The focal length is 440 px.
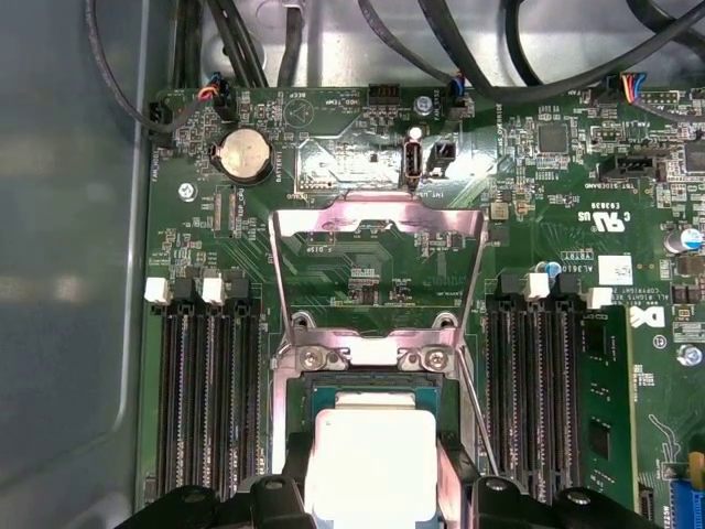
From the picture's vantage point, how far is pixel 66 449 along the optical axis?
131 mm

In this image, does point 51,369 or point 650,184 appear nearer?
point 51,369

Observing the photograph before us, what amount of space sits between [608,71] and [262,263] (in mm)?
152

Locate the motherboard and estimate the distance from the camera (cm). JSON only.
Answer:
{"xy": [551, 197], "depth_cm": 17.2}

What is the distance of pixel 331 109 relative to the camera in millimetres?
178

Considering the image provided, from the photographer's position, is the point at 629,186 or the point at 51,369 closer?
the point at 51,369

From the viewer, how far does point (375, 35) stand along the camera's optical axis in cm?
19.5

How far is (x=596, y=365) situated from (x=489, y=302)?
0.137 feet

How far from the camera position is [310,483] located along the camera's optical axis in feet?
0.419

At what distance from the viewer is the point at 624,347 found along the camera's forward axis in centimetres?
13.6

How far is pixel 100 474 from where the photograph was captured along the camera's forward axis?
14.8 cm

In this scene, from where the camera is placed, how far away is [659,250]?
170mm

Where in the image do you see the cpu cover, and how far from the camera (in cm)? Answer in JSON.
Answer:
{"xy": [329, 222], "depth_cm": 12.2}

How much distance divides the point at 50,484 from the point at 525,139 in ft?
0.657

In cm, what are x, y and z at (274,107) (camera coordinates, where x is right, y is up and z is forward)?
(-3.1, 6.6, 17.8)

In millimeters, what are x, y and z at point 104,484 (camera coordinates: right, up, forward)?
(-85, -74, 149)

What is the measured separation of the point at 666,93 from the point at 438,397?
15.3cm

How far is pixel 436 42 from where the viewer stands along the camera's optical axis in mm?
194

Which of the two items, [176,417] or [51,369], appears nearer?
[51,369]
